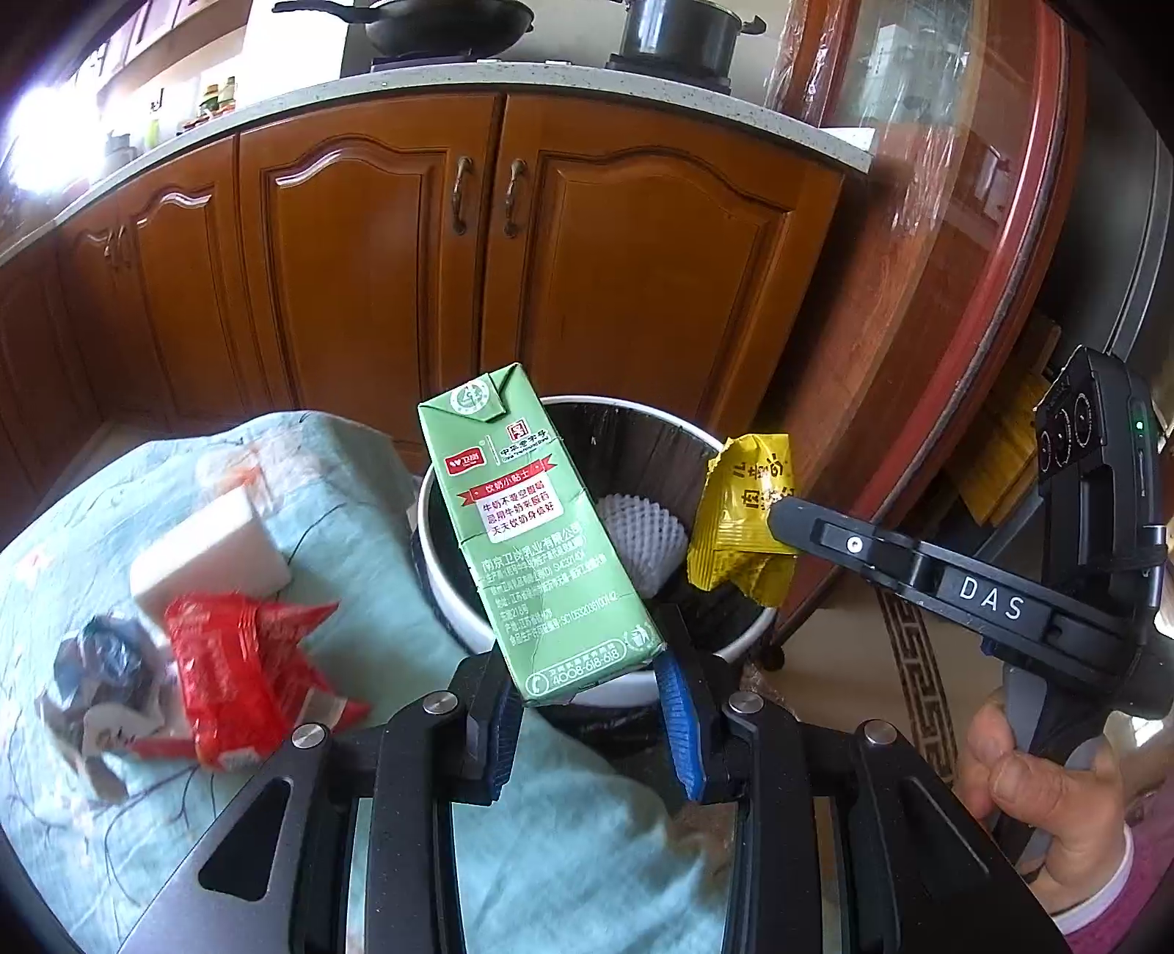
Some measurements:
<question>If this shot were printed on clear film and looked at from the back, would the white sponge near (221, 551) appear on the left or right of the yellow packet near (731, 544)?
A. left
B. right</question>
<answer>B</answer>
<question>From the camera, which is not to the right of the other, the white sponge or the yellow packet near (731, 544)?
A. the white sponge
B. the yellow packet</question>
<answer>A</answer>
